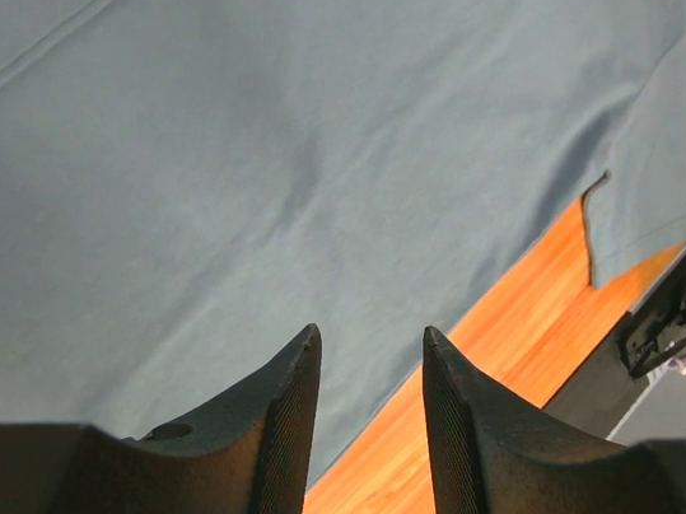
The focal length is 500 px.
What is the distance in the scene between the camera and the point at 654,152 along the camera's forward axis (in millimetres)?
370

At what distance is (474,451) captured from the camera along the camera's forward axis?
2.86 inches

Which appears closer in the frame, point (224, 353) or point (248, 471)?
point (248, 471)

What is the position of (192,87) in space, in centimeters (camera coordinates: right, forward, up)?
(-5.8, 19.7, 6.6)

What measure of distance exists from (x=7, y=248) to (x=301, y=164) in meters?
0.12

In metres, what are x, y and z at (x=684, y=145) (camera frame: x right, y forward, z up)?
(0.279, 0.389, 0.091)

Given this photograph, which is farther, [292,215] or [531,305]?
[531,305]

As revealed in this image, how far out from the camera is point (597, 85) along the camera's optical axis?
0.31m

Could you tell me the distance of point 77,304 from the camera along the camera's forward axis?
0.657 ft

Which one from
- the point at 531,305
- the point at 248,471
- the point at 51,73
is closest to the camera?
the point at 248,471

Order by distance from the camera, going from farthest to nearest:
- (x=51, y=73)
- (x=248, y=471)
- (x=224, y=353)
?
(x=224, y=353), (x=51, y=73), (x=248, y=471)

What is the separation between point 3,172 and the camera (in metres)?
0.18

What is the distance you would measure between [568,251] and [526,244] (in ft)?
0.17

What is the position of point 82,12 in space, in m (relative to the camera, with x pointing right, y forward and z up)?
(-0.087, 0.173, 0.082)

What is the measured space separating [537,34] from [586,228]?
14.8 centimetres

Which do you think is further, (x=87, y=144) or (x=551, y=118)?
(x=551, y=118)

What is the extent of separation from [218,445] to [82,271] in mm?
158

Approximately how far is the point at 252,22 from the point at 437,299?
180mm

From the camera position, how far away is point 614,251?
380mm

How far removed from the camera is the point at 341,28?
0.22 m

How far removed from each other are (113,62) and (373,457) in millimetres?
258

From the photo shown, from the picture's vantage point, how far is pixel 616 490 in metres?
0.04

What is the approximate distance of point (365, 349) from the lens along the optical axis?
283mm
